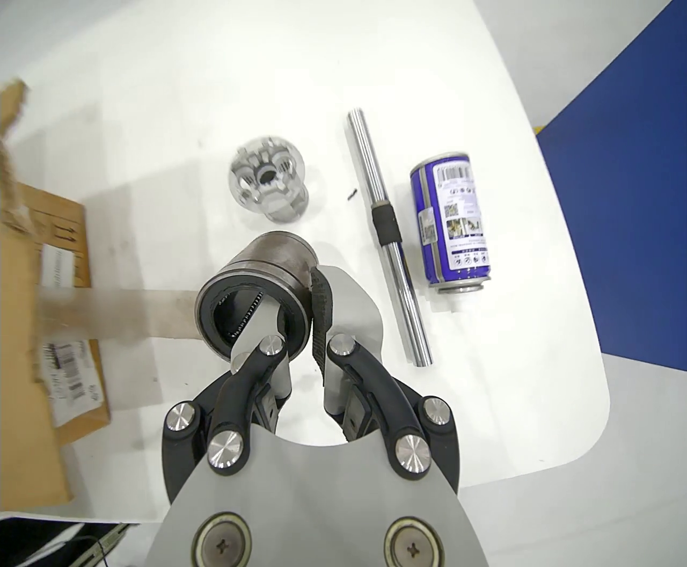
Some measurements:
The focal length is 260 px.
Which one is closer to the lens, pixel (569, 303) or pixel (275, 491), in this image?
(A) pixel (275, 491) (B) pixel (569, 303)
(A)
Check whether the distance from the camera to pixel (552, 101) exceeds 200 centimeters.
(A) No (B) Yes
(A)
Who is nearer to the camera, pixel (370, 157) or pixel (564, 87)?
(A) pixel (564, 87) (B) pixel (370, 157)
(B)
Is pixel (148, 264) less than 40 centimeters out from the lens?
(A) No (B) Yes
(B)
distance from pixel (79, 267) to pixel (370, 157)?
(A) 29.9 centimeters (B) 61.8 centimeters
(A)
